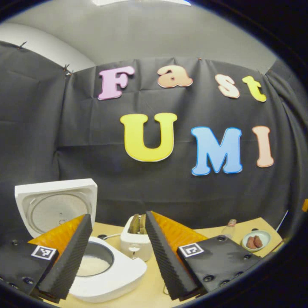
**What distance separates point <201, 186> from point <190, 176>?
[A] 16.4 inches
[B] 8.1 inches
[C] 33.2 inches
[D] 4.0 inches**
D

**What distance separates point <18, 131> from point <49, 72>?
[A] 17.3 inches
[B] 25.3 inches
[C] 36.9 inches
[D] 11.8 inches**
B

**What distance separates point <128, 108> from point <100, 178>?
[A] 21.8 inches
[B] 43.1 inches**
A

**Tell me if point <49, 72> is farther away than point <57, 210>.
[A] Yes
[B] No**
A

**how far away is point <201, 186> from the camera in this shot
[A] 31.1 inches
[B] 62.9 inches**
A

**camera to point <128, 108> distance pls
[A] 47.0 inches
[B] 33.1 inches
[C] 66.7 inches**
B

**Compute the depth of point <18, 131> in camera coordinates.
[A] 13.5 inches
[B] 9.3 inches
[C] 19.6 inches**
C

